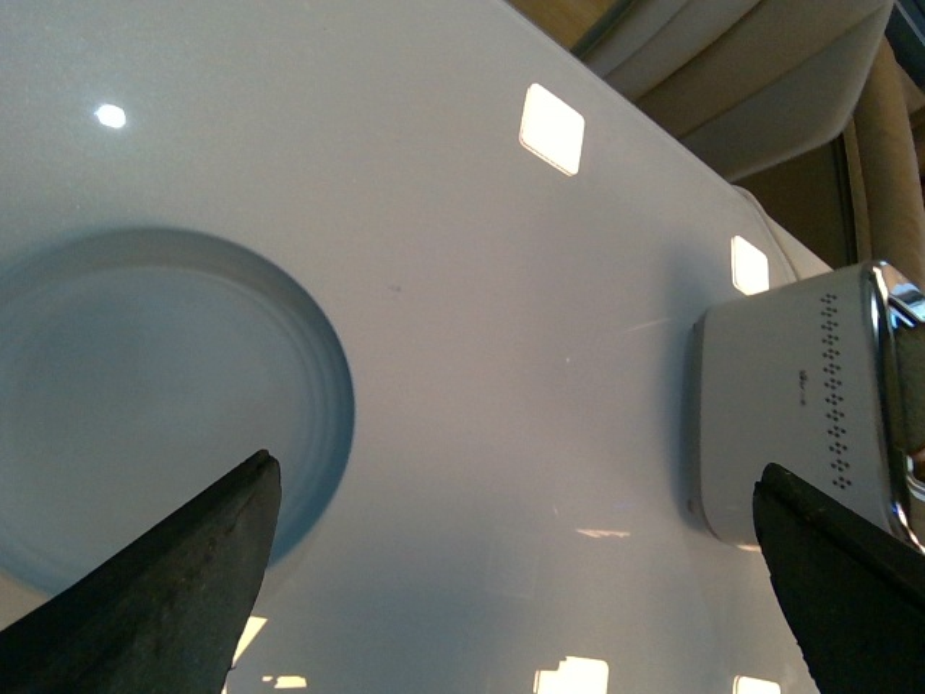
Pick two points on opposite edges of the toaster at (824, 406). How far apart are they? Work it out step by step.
True size ≈ 17.6 cm
Endpoints: (695, 406), (906, 406)
Apparent size = 906 - 695 = 211 px
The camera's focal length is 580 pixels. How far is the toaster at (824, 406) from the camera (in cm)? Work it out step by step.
Depth = focal length · true size / apparent size = 580 · 17.6 / 211 = 48.4 cm
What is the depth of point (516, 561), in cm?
43.3
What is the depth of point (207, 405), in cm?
33.3
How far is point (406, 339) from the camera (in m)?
0.425
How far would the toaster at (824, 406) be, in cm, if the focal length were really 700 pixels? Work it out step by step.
Depth = focal length · true size / apparent size = 700 · 17.6 / 211 = 58.4 cm
